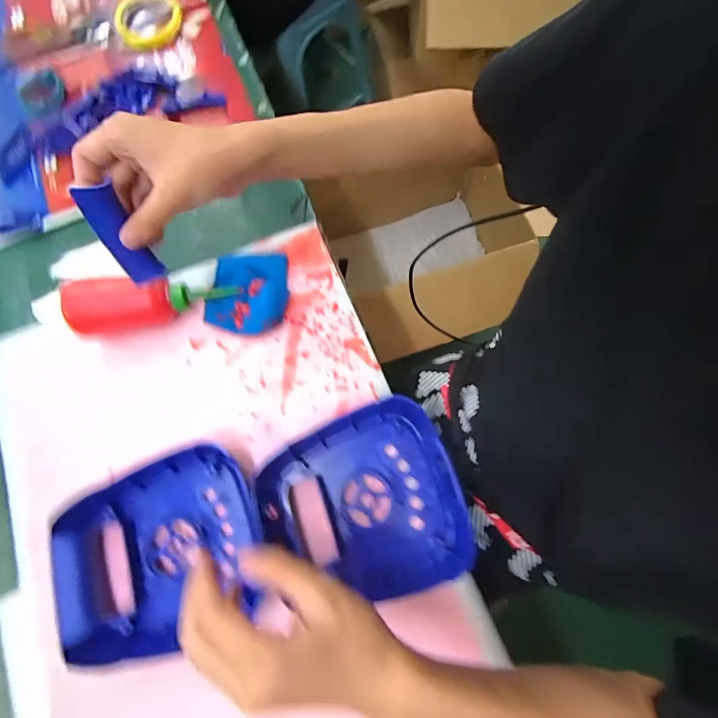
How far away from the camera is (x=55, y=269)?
47.0 cm

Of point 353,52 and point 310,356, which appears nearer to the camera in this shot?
point 310,356

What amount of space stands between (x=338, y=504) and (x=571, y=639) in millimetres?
271

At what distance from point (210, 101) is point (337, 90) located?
110.1 centimetres

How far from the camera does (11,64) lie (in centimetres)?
54.3

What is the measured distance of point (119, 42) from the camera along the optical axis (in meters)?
0.552

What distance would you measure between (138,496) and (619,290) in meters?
0.489

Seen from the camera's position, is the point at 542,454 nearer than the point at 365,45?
Yes

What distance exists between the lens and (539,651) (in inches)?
16.00

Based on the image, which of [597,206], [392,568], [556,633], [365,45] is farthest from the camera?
[365,45]

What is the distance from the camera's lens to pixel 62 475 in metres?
0.401

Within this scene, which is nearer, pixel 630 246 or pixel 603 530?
pixel 630 246

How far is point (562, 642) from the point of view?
390mm

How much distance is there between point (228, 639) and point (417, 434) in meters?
0.236

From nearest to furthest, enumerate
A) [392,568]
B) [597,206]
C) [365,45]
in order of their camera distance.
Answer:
[597,206] → [392,568] → [365,45]

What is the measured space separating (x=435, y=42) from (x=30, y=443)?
1.061 meters

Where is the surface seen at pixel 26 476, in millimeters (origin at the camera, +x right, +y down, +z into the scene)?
(-346, 123, 408)

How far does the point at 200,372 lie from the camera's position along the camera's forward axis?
42.6cm

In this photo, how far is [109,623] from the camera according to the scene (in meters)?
0.336

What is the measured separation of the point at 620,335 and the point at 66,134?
0.673m

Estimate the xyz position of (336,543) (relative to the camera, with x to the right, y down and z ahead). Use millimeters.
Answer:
(-21, 173, 363)

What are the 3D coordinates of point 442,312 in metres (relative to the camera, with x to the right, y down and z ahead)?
(0.201, -0.112, 0.937)

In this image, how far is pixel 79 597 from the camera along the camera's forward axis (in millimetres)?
338
